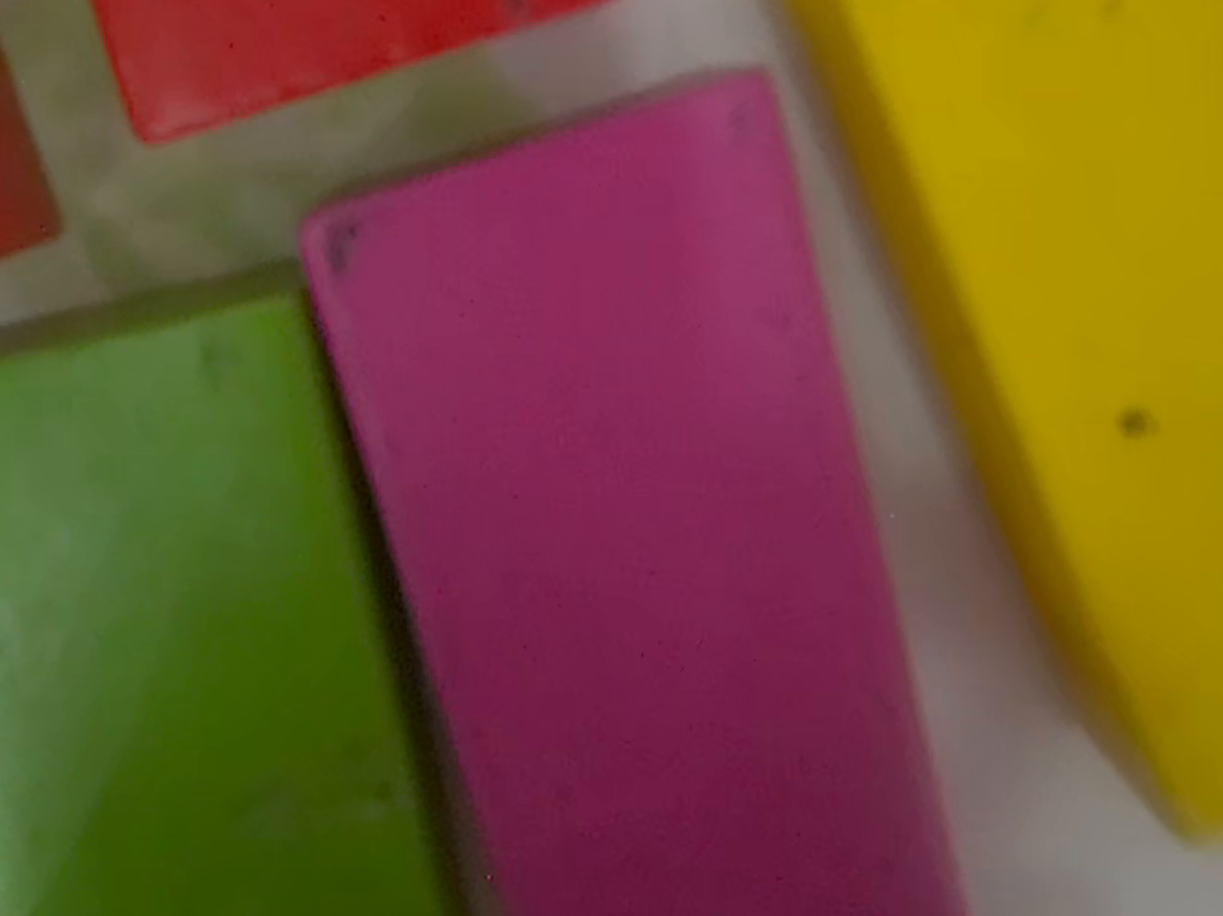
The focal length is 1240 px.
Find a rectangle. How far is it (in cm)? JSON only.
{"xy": [579, 335], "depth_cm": 7.2}
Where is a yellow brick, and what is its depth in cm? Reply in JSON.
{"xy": [1122, 4], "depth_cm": 6.9}
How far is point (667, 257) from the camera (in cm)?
7.1
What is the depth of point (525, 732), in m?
0.076
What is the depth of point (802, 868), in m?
0.078
